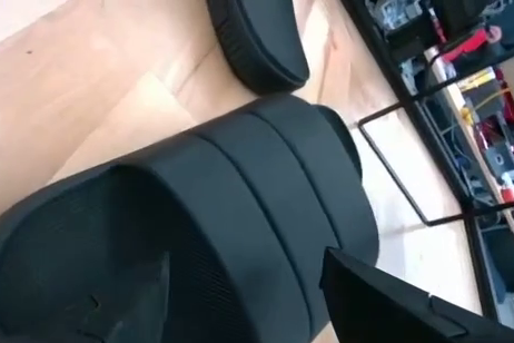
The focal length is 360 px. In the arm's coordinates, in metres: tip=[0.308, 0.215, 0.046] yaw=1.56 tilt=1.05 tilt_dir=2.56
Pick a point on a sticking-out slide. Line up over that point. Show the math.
Sticking-out slide: pixel (234, 199)
Where the gripper would land: (229, 265)
Offset right in the image ≈ 0.000 m
Offset up in the image ≈ 0.021 m
Image right, in the arm's axes = (cos(yaw), sin(yaw)) = (cos(1.56), sin(1.56)) = (0.011, 1.000)
Image up, in the arm's axes = (-sin(yaw), cos(yaw)) = (-1.000, 0.011)
Move = offset right × image right + offset up × image up = 0.000 × (0.011, 1.000) + 0.021 × (-1.000, 0.011) = (-0.021, 0.000) m
Target = tip + move = (0.308, 0.215) + (-0.021, 0.000) = (0.287, 0.215) m
Distance to move = √((-0.021)² + 0.000²) = 0.021 m
Lined up already (within 0.02 m)? 0.021 ≥ 0.02, so no
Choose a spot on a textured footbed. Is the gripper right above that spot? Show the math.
Textured footbed: pixel (254, 22)
Where the gripper would land: (229, 265)
Offset right in the image ≈ 0.055 m
Offset up in the image ≈ 0.185 m
Image right, in the arm's axes = (cos(yaw), sin(yaw)) = (cos(1.56), sin(1.56)) = (0.011, 1.000)
Image up, in the arm's axes = (-sin(yaw), cos(yaw)) = (-1.000, 0.011)
Move = offset right × image right + offset up × image up = 0.055 × (0.011, 1.000) + 0.185 × (-1.000, 0.011) = (-0.184, 0.057) m
Target = tip + move = (0.308, 0.215) + (-0.184, 0.057) = (0.124, 0.272) m
Distance to move = √((-0.184)² + 0.057²) = 0.193 m
Lined up (within 0.02 m)? 0.193 ≥ 0.02, so no
